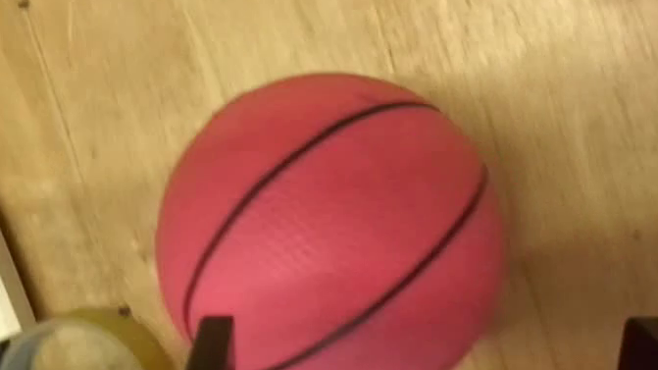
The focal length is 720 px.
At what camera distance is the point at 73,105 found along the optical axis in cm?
33.5

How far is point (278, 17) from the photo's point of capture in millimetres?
312

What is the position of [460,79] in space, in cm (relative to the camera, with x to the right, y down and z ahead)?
(5.2, -4.2, 29.7)

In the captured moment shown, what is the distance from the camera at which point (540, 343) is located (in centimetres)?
29.6

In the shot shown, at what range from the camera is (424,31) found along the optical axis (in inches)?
11.77

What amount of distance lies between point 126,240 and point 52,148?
5.7 centimetres

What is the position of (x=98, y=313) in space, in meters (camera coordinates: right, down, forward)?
(-0.110, 0.061, 0.334)

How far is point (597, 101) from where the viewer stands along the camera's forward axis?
287mm

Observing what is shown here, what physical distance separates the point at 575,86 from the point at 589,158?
28 mm

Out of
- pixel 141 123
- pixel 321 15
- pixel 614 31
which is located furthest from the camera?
pixel 141 123

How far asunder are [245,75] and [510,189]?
122mm

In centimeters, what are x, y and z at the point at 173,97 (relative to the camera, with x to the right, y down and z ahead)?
(-7.0, -3.9, 32.4)

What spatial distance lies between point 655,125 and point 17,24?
28.2 cm

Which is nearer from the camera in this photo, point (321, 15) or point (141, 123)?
point (321, 15)

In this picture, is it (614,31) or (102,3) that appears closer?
(614,31)

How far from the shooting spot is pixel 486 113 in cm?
29.6

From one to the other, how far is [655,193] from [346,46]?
135 mm

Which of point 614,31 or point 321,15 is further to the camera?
point 321,15

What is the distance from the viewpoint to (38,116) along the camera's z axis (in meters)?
0.340

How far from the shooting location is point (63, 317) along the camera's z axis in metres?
0.333

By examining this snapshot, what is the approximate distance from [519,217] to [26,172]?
0.229 meters

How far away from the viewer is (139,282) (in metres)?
0.333

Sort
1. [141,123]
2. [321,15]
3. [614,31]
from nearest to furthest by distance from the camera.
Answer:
[614,31] < [321,15] < [141,123]
